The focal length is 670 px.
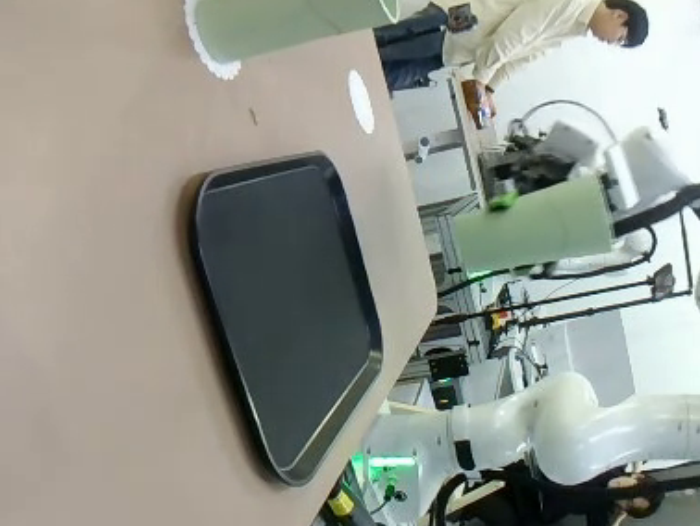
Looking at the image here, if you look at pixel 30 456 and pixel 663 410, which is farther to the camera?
pixel 663 410

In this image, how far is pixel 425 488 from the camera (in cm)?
106.6

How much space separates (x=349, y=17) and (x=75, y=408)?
0.358 meters

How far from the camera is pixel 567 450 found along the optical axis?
935 millimetres

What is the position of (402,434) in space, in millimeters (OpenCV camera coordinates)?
(83, 278, 1067)

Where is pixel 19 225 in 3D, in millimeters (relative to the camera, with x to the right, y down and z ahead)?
(-174, -24, 325)

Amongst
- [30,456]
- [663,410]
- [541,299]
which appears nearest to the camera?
[30,456]

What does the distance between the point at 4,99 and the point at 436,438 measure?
875 millimetres

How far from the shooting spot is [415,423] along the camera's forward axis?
107.6 cm

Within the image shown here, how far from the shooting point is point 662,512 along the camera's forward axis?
3.930 metres

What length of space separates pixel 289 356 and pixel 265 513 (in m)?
0.147

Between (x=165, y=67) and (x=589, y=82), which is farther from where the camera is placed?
(x=589, y=82)

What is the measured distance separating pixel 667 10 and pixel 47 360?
3630mm

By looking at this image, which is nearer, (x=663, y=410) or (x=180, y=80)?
(x=180, y=80)

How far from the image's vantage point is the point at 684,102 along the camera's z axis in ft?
10.898

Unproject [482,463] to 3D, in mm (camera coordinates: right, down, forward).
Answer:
(212, 325, 1040)

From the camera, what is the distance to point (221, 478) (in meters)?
0.450

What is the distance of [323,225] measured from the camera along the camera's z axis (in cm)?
73.2

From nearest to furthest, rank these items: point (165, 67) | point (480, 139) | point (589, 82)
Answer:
1. point (165, 67)
2. point (480, 139)
3. point (589, 82)

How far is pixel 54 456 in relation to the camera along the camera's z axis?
1.027 ft

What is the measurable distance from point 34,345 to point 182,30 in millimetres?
305

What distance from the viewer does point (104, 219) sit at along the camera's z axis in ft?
1.297

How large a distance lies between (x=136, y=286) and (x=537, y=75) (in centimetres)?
334.9
